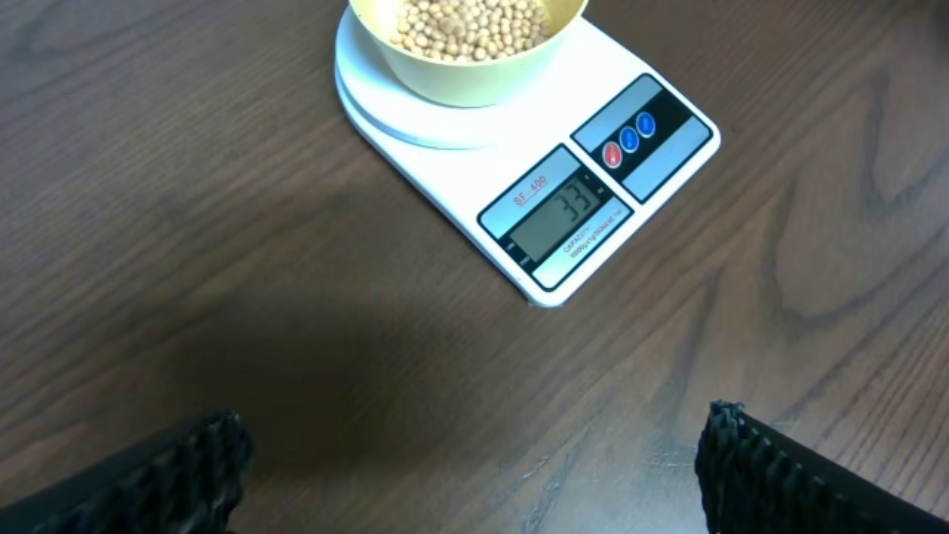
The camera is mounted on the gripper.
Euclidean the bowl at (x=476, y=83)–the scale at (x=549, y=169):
6 cm.
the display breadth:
2 cm.
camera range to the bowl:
22 cm.
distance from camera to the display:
25 cm.
